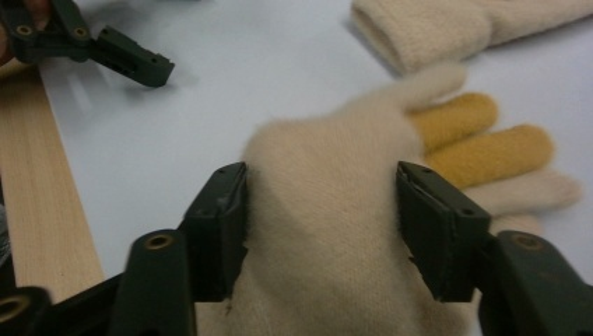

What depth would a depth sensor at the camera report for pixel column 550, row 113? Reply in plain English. I'd say 5.9 inches.
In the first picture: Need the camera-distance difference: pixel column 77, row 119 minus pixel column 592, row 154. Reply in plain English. About 2.1 inches further away.
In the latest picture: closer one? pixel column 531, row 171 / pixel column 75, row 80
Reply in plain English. Going with pixel column 531, row 171.
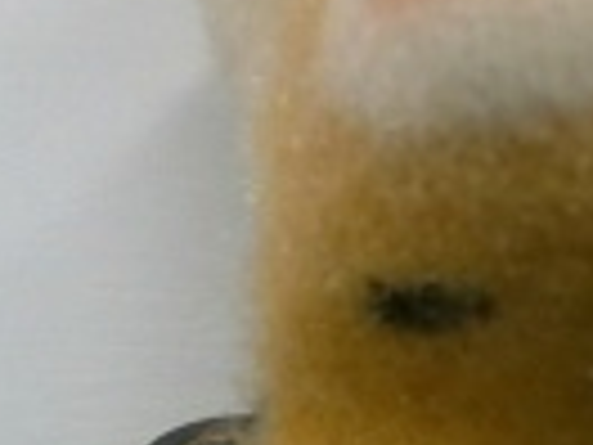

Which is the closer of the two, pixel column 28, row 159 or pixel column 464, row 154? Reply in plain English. Should be pixel column 464, row 154.
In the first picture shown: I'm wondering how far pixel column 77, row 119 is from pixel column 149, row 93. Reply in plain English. 1.8 inches
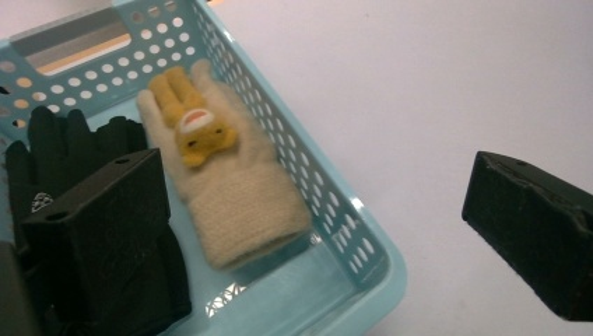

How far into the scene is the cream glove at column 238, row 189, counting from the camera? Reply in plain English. Looks like 7.7 inches.
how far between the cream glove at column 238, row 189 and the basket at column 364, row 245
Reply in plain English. 3.4 inches or so.
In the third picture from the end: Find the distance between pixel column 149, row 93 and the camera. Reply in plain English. Somewhere near 7.6 inches.
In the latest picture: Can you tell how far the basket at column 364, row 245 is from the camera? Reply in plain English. It's about 6.2 inches away.
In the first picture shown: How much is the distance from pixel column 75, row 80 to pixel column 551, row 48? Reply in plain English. approx 11.7 inches
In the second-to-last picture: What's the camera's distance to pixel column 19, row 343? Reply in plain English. 6.3 inches, roughly.
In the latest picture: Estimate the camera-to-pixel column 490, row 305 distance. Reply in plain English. 7.7 inches.
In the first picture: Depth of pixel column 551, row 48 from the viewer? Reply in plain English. Looks like 6.7 inches.
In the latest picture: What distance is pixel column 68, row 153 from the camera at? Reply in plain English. It's 9.2 inches away.
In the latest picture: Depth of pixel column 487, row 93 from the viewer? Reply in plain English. I'd estimate 11.2 inches.
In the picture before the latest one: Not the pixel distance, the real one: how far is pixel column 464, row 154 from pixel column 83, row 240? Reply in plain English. About 4.7 inches apart.
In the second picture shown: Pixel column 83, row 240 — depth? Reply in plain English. It's roughly 6.5 inches from the lens.
